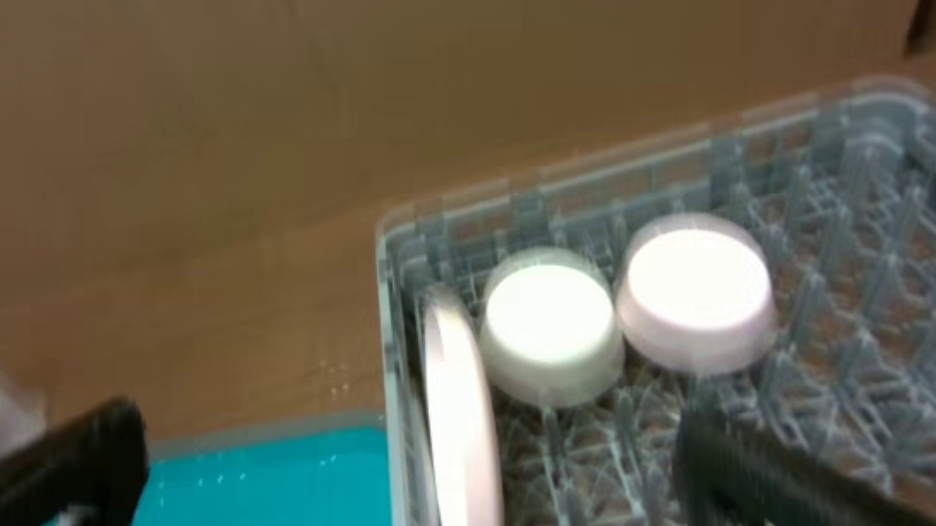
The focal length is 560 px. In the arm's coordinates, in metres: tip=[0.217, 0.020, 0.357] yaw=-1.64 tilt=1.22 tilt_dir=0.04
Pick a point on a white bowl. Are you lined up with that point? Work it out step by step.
White bowl: at (693, 298)
Going straight down, the gripper lands: below the image
Error right in the image ≈ 0.133 m
Error up in the image ≈ 0.207 m
Image right, in the arm's axes = (cos(yaw), sin(yaw)) = (cos(-1.64), sin(-1.64)) = (-0.069, -0.998)
Image up, in the arm's axes = (-sin(yaw), cos(yaw)) = (0.998, -0.069)
Move = error right · image right + error up · image up = 0.133 · (-0.069, -0.998) + 0.207 · (0.998, -0.069) = (0.197, -0.147) m
Target = tip + move = (0.217, 0.020) + (0.197, -0.147) = (0.414, -0.127) m
Distance to move = √(0.197² + (-0.147)²) = 0.246 m
Lined up (within 0.02 m)? 0.246 ≥ 0.02, so no
